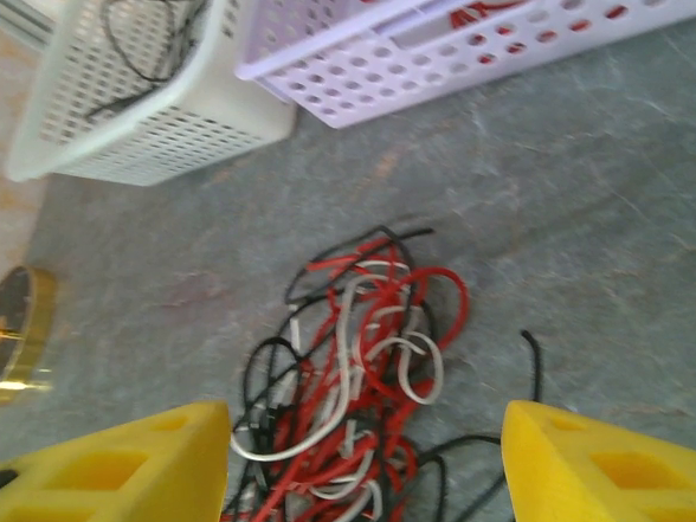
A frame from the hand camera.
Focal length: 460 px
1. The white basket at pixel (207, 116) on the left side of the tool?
Yep.
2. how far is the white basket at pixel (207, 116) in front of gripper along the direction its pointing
9.0 in.
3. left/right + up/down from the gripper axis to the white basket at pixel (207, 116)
Left by 3.9 in; up by 0.8 in.
